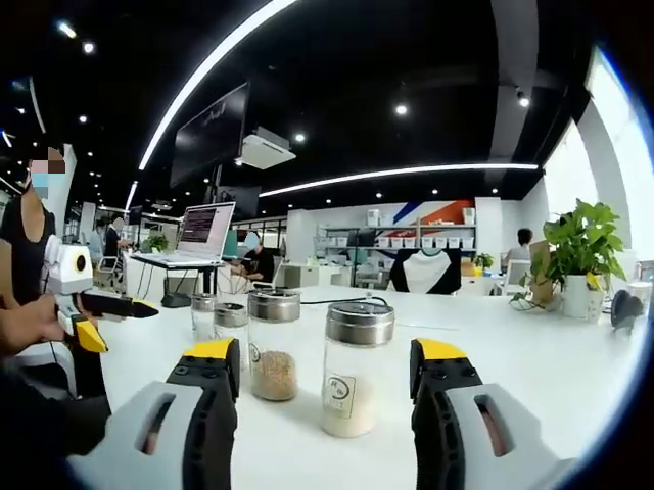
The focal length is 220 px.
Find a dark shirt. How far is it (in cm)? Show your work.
Pixel: (262, 262)
Edges: (244, 265), (273, 265)
Span in the image = 273 - 244 = 29 px
Real span ~ 35.1 cm
Distance = focal length * real span / span in the image = 220 * 35.1 / 29 = 266.3 cm
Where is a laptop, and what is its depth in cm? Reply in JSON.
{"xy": [205, 227], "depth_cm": 81.0}
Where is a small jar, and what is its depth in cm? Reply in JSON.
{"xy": [360, 327], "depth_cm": 13.7}
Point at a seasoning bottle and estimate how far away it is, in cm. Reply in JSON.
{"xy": [230, 316], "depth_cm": 23.3}
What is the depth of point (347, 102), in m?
2.50
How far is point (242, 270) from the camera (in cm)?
236.7
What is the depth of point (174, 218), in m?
5.38
